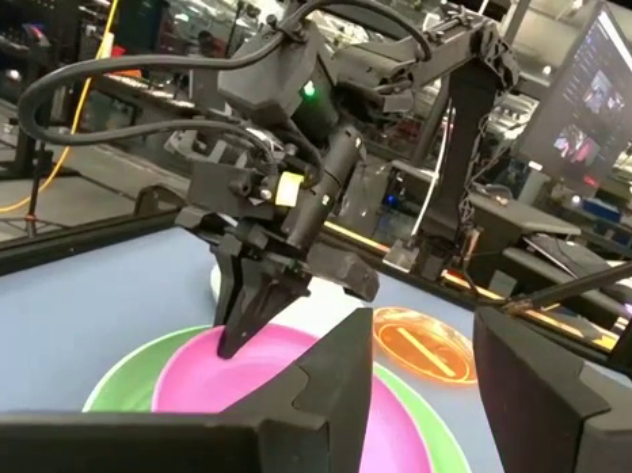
Question: How far in front of the tool tip does the translucent pink plate @ column 204, row 381 sit along the gripper's pointing direction, ignoring sideways offset? (in cm)
Answer: 16.4 centimetres

Question: hmm, the translucent pink plate @ column 204, row 381... left of my hand or right?
Answer: left

Question: In the wrist camera's image, what's the vertical gap between the translucent pink plate @ column 204, row 381 and the gripper's pointing direction? (in cm)
Answer: 14.1 centimetres down

